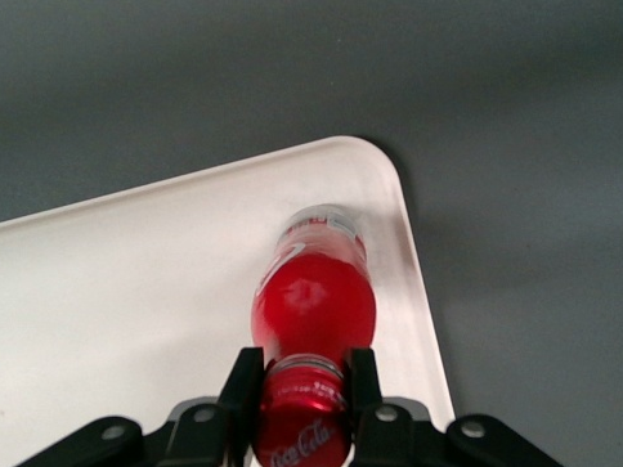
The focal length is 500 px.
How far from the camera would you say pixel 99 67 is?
0.302 metres

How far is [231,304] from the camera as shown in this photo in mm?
315

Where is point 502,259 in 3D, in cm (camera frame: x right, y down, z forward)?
(11.4, 1.5, 29.2)

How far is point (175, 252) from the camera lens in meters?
0.315

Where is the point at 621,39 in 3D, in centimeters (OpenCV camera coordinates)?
(17.4, -10.9, 26.4)

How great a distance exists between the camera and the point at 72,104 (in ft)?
1.009

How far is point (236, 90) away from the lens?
0.294 metres

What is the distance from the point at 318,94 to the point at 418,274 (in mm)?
123

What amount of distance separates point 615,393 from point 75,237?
1.148 ft

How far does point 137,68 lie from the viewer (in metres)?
0.299

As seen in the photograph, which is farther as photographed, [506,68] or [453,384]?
[453,384]

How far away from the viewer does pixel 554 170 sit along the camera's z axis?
28.0 cm

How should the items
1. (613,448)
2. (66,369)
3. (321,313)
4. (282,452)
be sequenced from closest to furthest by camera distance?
1. (282,452)
2. (321,313)
3. (613,448)
4. (66,369)

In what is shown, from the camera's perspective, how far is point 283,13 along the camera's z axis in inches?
11.17

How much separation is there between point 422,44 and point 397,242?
0.116 m

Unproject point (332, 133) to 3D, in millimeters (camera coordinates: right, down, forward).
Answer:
(13, -60, 292)

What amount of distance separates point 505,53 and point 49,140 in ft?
0.922

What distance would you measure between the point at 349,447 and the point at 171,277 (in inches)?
8.55

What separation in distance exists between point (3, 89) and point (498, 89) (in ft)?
0.993

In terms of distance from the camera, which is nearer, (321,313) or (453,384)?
(321,313)

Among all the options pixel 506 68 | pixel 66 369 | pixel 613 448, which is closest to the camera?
pixel 506 68

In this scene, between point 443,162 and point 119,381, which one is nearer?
point 443,162

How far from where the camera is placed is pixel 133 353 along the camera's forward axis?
329 millimetres
